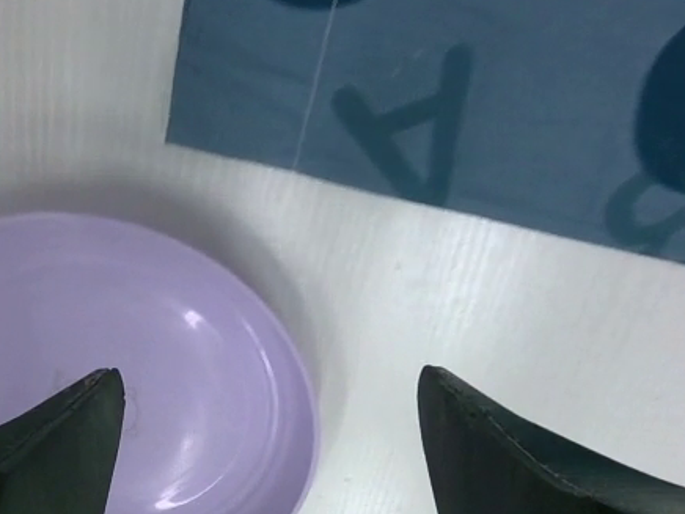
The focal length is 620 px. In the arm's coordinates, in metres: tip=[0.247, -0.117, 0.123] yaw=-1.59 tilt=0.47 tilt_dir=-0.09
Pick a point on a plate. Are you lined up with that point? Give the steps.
Plate: pixel (68, 319)
Where the gripper would land: (261, 246)
Error right in the image: about -0.083 m
Error up in the image: about -0.033 m
Image right, in the arm's axes = (cos(yaw), sin(yaw)) = (cos(-1.59), sin(-1.59)) = (-0.019, -1.000)
Image up, in the arm's axes = (-sin(yaw), cos(yaw)) = (1.000, -0.019)
Move = error right * image right + error up * image up = -0.083 * (-0.019, -1.000) + (-0.033) * (1.000, -0.019) = (-0.031, 0.084) m
New position = tip + move = (0.247, -0.117) + (-0.031, 0.084) = (0.216, -0.033) m
Length of the move = sqrt((-0.031)^2 + 0.084^2) = 0.090 m
Lined up (within 0.02 m)? 0.090 >= 0.02, so no
